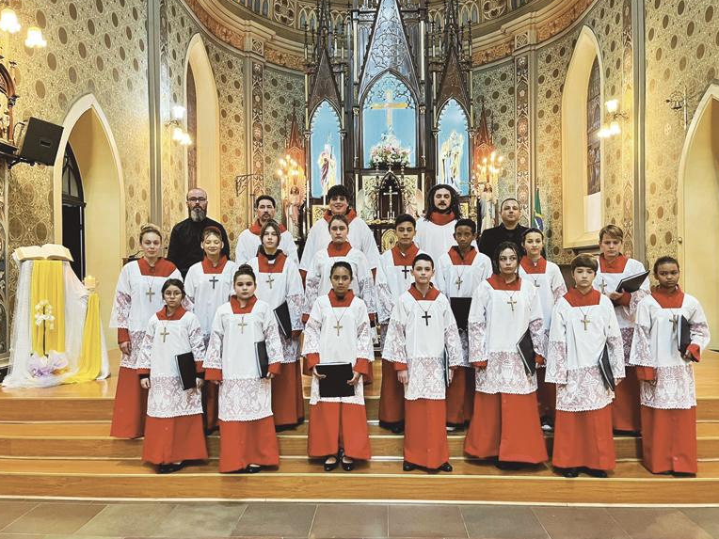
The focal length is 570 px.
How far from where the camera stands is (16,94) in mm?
6527

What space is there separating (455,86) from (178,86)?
634 centimetres

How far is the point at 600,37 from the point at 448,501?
32.2ft

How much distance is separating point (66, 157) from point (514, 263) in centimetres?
717

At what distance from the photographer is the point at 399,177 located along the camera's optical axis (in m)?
13.4

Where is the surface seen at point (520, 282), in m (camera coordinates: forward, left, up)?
(4.55, -1.29, -0.10)

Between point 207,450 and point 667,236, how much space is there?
7.33 meters

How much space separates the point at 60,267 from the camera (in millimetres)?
6591

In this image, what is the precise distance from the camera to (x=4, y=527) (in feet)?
13.0

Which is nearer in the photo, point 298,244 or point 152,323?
point 152,323

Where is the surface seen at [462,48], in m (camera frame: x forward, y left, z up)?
(13.77, -2.48, 5.32)

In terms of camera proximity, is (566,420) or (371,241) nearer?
(566,420)

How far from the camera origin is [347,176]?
1368cm

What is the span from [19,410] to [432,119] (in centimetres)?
1078

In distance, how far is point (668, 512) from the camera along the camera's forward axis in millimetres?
4060

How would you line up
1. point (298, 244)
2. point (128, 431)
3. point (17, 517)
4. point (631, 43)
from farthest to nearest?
point (298, 244)
point (631, 43)
point (128, 431)
point (17, 517)

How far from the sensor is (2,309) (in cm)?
647

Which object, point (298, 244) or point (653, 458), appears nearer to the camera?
point (653, 458)

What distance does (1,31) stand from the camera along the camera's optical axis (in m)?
6.27

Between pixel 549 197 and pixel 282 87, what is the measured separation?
7.00 meters

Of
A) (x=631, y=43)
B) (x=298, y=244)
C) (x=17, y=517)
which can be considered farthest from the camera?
(x=298, y=244)

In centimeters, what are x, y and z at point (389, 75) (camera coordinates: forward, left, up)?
(1386, -72, 469)

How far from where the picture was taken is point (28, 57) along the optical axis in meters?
6.79
